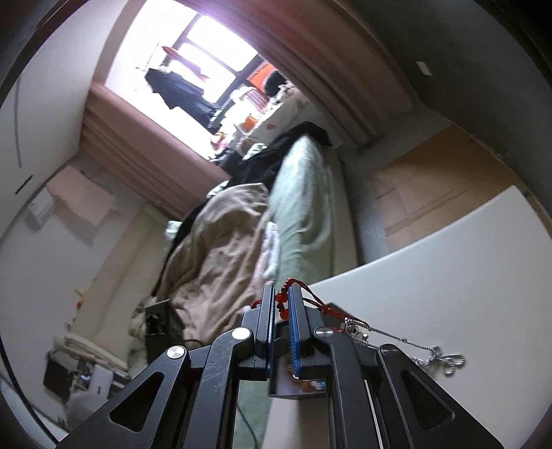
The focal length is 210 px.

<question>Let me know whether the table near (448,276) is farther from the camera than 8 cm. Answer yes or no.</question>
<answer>Yes.</answer>
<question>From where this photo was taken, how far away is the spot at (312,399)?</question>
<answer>It's 22.6 cm away.</answer>
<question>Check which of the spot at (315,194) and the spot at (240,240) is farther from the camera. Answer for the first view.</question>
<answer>The spot at (315,194) is the more distant one.</answer>
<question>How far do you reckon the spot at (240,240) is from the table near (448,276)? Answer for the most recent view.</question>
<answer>Roughly 53.3 cm.</answer>
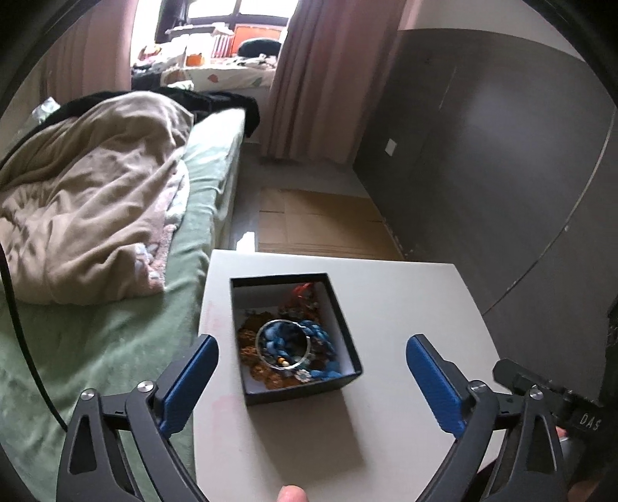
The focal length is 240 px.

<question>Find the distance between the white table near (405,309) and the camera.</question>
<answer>Around 31.8 cm.</answer>
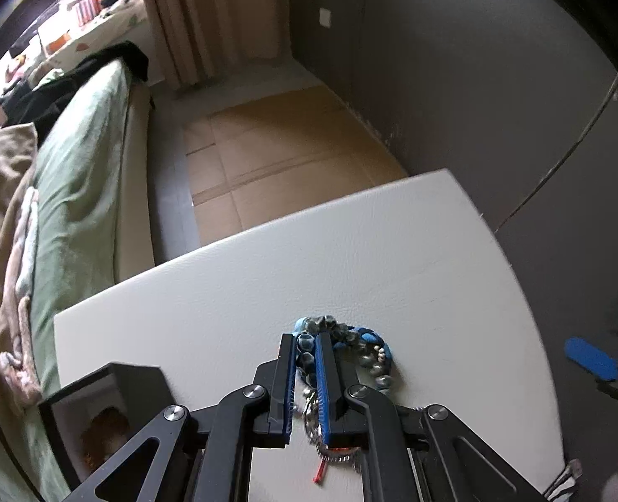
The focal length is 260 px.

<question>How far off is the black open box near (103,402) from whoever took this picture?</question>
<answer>Its depth is about 9.5 cm.</answer>
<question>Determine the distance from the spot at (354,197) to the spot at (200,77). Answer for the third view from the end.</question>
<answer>175.6 cm</answer>
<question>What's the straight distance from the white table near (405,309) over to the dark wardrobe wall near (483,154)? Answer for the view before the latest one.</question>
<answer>71.8 cm or so.</answer>
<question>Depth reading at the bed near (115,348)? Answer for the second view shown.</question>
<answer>The camera is 18.8 cm from the bed near (115,348).</answer>
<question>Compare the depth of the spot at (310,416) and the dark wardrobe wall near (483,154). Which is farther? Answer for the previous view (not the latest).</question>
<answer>The dark wardrobe wall near (483,154) is the more distant one.</answer>
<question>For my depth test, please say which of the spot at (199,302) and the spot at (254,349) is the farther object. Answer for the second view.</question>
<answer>The spot at (199,302), by depth.</answer>
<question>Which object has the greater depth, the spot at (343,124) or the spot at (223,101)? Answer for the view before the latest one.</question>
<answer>The farther one is the spot at (343,124).</answer>
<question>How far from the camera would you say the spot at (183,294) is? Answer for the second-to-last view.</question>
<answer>About 26.7 cm.</answer>
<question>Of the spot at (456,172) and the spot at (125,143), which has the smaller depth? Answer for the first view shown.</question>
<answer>The spot at (456,172) is the nearer one.</answer>
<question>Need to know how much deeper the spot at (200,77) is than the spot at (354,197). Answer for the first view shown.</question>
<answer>31.6 cm.</answer>
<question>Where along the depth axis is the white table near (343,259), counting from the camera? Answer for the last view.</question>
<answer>It's about 18.6 cm away.</answer>
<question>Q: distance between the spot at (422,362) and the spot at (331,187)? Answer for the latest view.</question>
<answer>My estimate is 66.4 cm.</answer>
